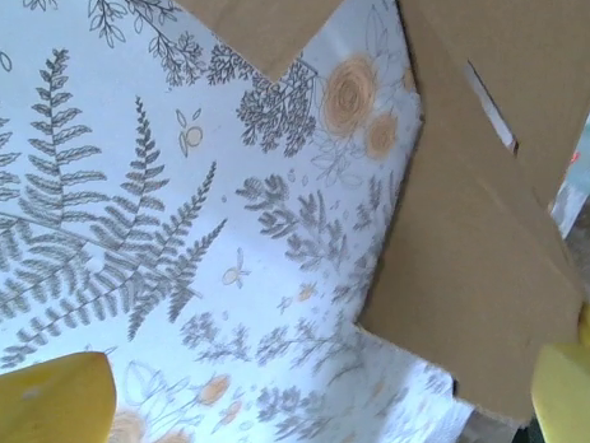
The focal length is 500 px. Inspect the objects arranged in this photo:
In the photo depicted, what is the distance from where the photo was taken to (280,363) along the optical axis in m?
0.29

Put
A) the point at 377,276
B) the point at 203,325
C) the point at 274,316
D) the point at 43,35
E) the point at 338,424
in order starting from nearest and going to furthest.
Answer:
the point at 43,35
the point at 203,325
the point at 274,316
the point at 377,276
the point at 338,424

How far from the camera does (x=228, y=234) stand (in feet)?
0.73

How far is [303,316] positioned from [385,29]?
164 millimetres

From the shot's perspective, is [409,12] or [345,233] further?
[345,233]

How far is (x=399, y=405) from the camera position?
47.1 centimetres

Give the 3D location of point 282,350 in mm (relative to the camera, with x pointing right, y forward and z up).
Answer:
(-7, 289, -74)

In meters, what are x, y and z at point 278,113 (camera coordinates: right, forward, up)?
(-0.007, 0.214, 0.047)

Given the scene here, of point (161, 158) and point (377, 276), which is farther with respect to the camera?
point (377, 276)

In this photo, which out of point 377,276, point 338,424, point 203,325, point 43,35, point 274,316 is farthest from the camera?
point 338,424

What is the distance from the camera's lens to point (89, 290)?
18.2 centimetres

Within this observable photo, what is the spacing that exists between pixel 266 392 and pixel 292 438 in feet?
0.21

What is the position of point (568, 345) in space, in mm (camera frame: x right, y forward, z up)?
(48, 87, -22)

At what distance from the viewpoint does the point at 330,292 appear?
303 mm

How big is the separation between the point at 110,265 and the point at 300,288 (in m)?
0.12

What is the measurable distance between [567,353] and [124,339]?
167 mm

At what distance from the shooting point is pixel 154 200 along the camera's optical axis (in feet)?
0.61

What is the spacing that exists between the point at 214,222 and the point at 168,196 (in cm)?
2.8

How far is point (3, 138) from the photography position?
14.1 centimetres

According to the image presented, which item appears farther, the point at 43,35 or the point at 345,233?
the point at 345,233

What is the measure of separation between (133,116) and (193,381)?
135mm

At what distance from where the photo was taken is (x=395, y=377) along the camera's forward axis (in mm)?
435

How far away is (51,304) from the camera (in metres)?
0.17
